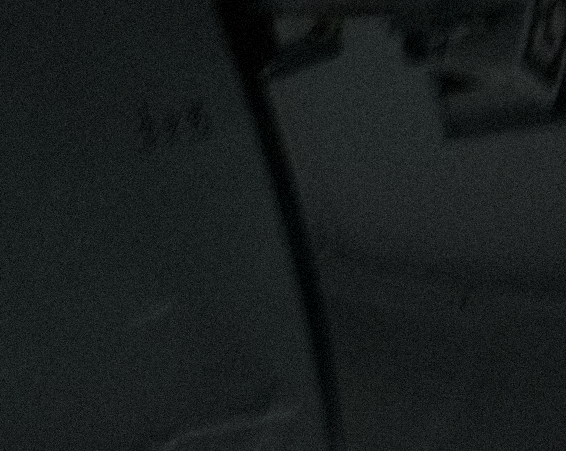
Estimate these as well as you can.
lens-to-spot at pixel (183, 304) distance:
18.8 centimeters
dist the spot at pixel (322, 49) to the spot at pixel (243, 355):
222.3 centimeters
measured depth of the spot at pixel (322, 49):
195.5 centimeters
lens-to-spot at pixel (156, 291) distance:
17.4 centimeters
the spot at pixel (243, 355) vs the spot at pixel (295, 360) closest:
The spot at pixel (243, 355)
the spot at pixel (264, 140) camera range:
21.0 centimeters
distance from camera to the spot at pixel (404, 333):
297.7 centimeters
